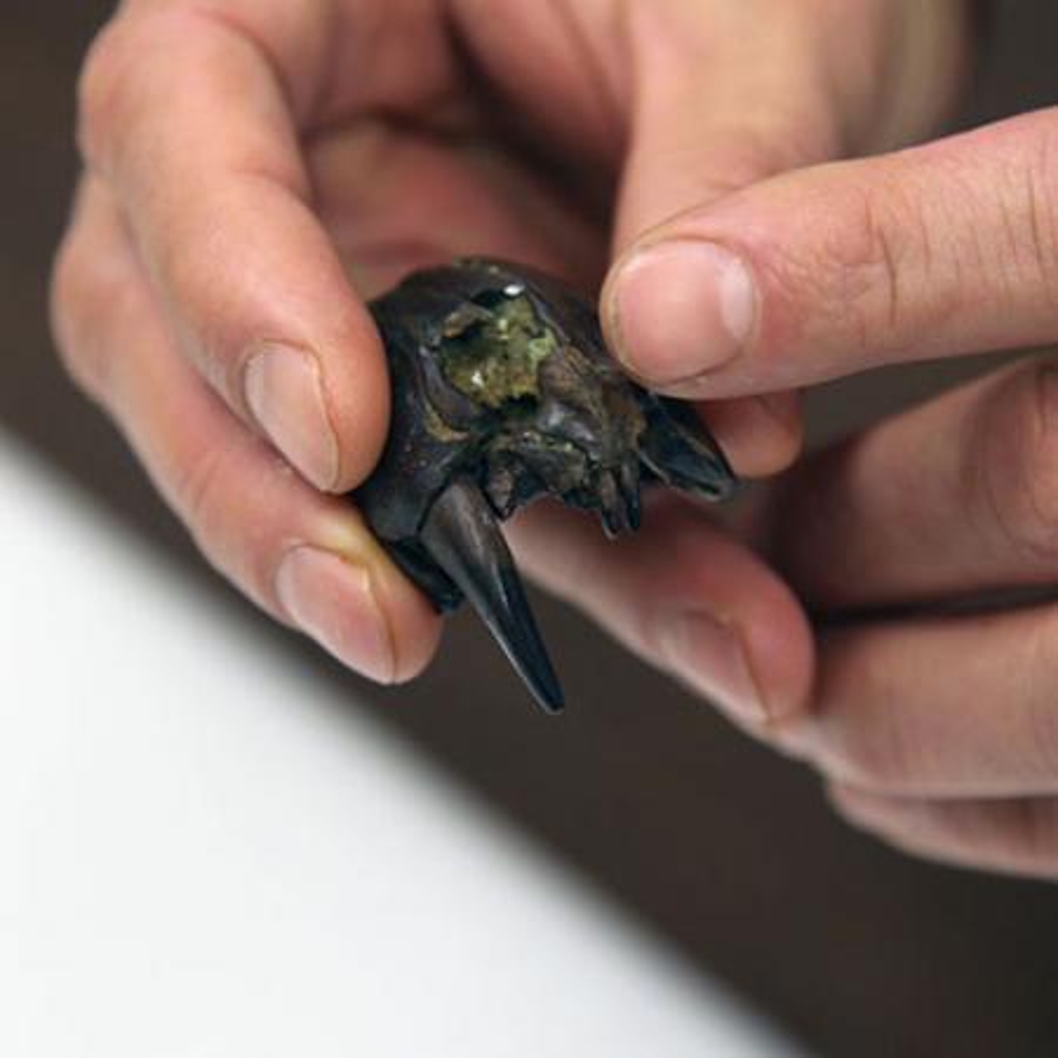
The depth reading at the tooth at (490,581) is 244mm.
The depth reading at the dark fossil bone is 251mm.
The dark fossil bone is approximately 31mm in width.
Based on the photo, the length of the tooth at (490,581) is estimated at 23mm.
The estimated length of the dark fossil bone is 43mm.
